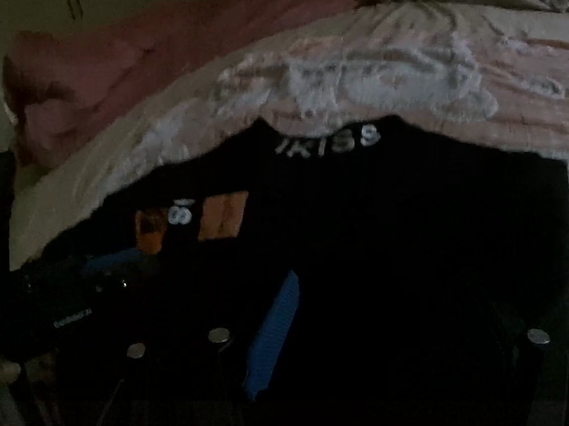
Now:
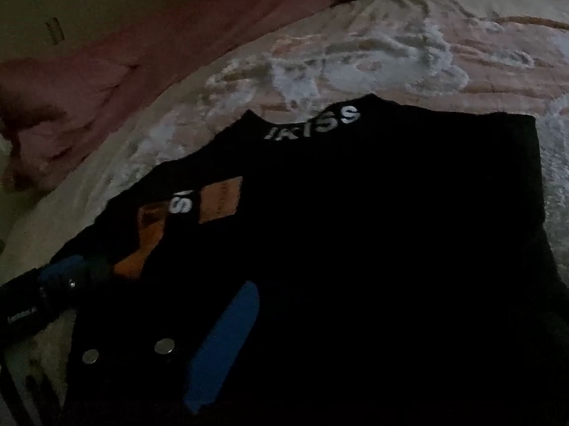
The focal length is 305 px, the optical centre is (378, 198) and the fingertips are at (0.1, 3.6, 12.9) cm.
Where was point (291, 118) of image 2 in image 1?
[305, 130]
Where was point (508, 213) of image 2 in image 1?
[534, 270]
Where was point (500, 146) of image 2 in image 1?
[530, 191]
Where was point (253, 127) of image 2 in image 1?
[264, 138]
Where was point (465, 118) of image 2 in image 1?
[494, 154]
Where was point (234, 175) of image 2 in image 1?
[240, 189]
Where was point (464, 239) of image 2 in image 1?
[487, 295]
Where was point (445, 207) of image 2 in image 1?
[468, 256]
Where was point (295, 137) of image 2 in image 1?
[308, 154]
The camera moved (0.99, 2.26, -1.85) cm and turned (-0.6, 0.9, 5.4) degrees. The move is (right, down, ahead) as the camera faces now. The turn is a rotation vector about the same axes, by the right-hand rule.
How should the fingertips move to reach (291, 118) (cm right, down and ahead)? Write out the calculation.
Same point in image 1: (305, 130)
Lens distortion: too large to triangulate
Estimated depth ≈ 31.4 cm
Right of the camera ≈ -9.5 cm
Down from the camera ≈ -8.7 cm
From the fingertips = (right, down, depth) - fingertips = (-9.5, -8.7, 31.4) - (0.1, 3.6, 12.9) = (-9.6, -12.3, 18.5) cm
Between the fingers? no
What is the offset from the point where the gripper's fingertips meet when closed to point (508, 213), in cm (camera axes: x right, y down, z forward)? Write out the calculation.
Same point in image 1: (534, 270)
Lens distortion: too large to triangulate
Estimated depth ≈ 17.3 cm
Right of the camera ≈ 7.9 cm
Down from the camera ≈ 0.9 cm
From the fingertips = (right, down, depth) - fingertips = (7.9, 0.9, 17.3) - (0.1, 3.6, 12.9) = (7.8, -2.7, 4.4) cm
Between the fingers? no
